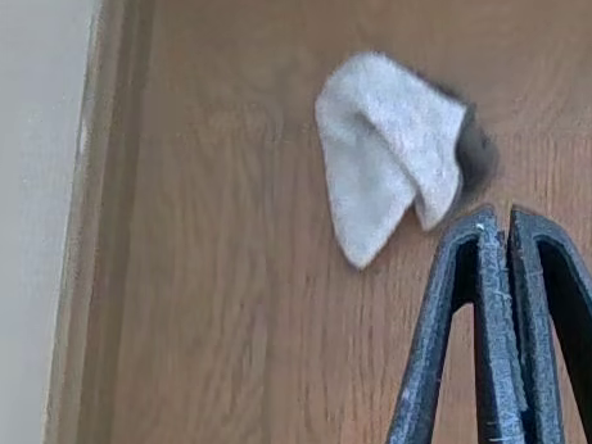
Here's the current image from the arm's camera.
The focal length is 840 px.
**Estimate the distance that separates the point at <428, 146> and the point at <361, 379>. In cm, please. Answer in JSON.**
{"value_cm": 19}

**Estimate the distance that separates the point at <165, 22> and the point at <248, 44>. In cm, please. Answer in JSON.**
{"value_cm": 7}

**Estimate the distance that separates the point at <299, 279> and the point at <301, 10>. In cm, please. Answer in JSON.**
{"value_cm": 23}

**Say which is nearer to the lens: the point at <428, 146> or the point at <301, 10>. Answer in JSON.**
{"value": "point at <428, 146>"}

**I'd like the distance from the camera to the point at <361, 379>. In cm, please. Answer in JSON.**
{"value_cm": 65}

